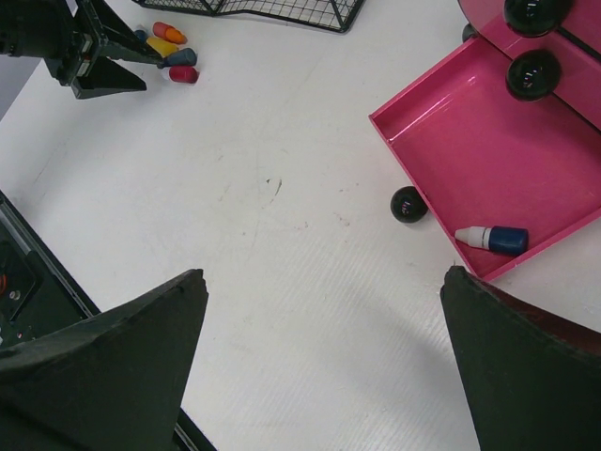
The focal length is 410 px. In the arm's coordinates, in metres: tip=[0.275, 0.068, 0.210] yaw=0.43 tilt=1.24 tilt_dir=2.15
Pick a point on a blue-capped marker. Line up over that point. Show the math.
Blue-capped marker: pixel (504, 240)
Going straight down, the gripper lands at: (428, 325)
Offset right in the image: about 0.064 m
Offset up in the image: about 0.054 m
Image right, in the arm's axes = (cos(yaw), sin(yaw)) = (cos(0.43), sin(0.43)) = (0.909, 0.417)
Image up, in the arm's axes = (-sin(yaw), cos(yaw)) = (-0.417, 0.909)
Move = offset right * image right + offset up * image up = 0.064 * (0.909, 0.417) + 0.054 * (-0.417, 0.909) = (0.036, 0.076) m
Target = tip + move = (0.275, 0.068) + (0.036, 0.076) = (0.311, 0.144) m
Distance to move = sqrt(0.036^2 + 0.076^2) = 0.084 m
Lined up to begin with (within 0.02 m)? 0.084 >= 0.02, so no
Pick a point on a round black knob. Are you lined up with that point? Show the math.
Round black knob: pixel (535, 70)
Going straight down, the gripper lands at: (428, 325)
Offset right in the image: about 0.094 m
Offset up in the image: about 0.134 m
Image right, in the arm's axes = (cos(yaw), sin(yaw)) = (cos(0.43), sin(0.43)) = (0.909, 0.417)
Image up, in the arm's axes = (-sin(yaw), cos(yaw)) = (-0.417, 0.909)
Move = offset right * image right + offset up * image up = 0.094 * (0.909, 0.417) + 0.134 * (-0.417, 0.909) = (0.030, 0.161) m
Target = tip + move = (0.275, 0.068) + (0.030, 0.161) = (0.305, 0.229) m
Distance to move = sqrt(0.030^2 + 0.161^2) = 0.164 m
Lined up (within 0.02 m)? 0.164 >= 0.02, so no
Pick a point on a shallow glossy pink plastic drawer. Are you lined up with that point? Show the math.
Shallow glossy pink plastic drawer: pixel (510, 164)
Going straight down, the gripper lands at: (428, 325)
Offset right in the image: about 0.076 m
Offset up in the image: about 0.121 m
Image right, in the arm's axes = (cos(yaw), sin(yaw)) = (cos(0.43), sin(0.43)) = (0.909, 0.417)
Image up, in the arm's axes = (-sin(yaw), cos(yaw)) = (-0.417, 0.909)
Move = offset right * image right + offset up * image up = 0.076 * (0.909, 0.417) + 0.121 * (-0.417, 0.909) = (0.019, 0.142) m
Target = tip + move = (0.275, 0.068) + (0.019, 0.142) = (0.294, 0.210) m
Distance to move = sqrt(0.019^2 + 0.142^2) = 0.143 m
Lined up (within 0.02 m)? 0.143 >= 0.02, so no
